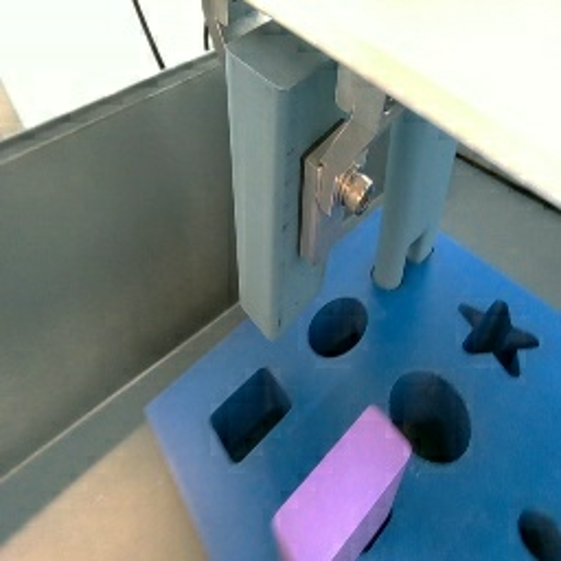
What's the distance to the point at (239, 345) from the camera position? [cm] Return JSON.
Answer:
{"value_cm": 22}
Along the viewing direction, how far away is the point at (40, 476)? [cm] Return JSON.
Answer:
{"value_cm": 24}
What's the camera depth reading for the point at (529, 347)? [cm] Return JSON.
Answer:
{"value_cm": 21}
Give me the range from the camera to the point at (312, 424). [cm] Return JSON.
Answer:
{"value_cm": 19}
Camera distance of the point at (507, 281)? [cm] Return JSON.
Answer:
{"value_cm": 23}
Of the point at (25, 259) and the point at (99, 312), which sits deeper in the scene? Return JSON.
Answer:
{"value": "point at (99, 312)"}
